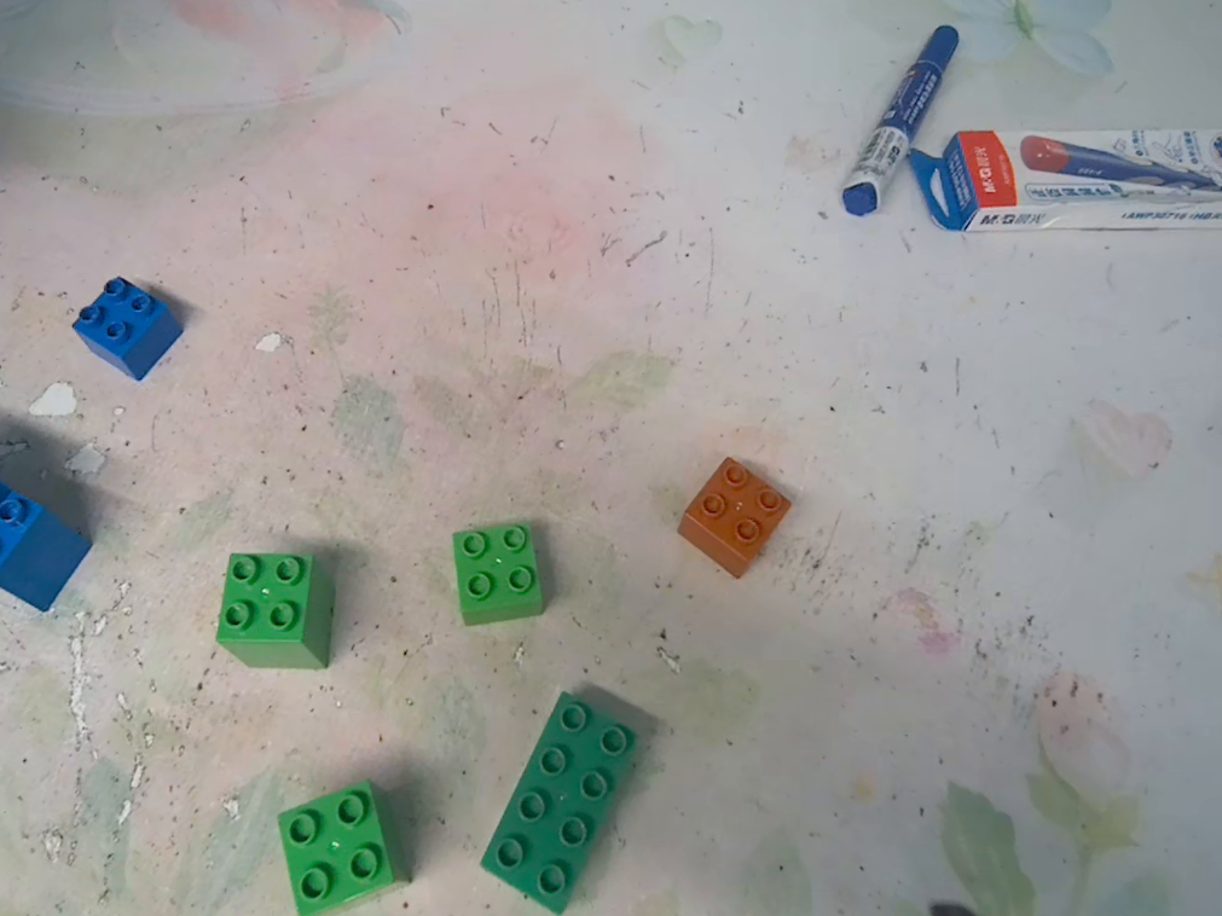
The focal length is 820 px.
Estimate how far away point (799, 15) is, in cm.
46.4
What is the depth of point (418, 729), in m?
0.315
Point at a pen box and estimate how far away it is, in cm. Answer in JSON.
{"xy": [1002, 177], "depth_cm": 39.1}
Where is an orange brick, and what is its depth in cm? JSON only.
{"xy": [728, 525], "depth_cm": 32.3}
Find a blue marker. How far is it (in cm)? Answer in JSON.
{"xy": [921, 81], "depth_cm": 41.2}
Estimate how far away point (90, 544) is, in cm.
34.7
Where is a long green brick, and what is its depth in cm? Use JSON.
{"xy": [550, 827], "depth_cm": 28.1}
